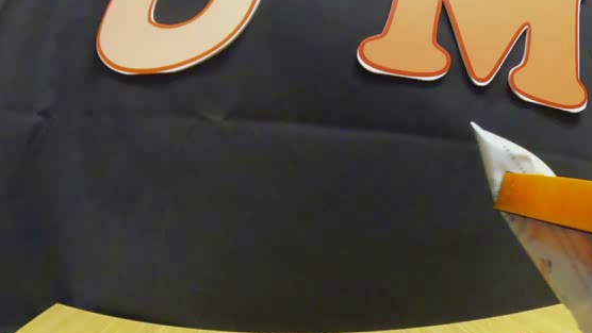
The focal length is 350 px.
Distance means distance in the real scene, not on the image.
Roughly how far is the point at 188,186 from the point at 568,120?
53.0 cm

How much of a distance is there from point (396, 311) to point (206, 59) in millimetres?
443

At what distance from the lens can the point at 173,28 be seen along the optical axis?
390 millimetres

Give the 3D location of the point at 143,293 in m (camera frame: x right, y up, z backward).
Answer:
(-0.233, -0.185, -0.421)

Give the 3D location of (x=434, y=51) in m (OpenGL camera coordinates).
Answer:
(0.158, 0.165, -0.372)

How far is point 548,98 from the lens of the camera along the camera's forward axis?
14.49 inches

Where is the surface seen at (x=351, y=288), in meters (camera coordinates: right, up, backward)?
(0.064, -0.178, -0.408)

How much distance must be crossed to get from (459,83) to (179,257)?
43.4cm

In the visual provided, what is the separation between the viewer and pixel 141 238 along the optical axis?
413 millimetres

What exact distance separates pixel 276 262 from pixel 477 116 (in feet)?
1.07

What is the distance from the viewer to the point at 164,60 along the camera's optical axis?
393mm

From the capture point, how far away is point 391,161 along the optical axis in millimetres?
390

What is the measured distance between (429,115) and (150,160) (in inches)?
13.77

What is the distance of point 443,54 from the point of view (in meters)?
0.37

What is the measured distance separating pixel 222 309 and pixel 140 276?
127mm

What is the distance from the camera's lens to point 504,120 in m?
0.38

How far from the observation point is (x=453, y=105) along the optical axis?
380 millimetres

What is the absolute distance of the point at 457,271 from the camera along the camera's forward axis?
0.40 metres
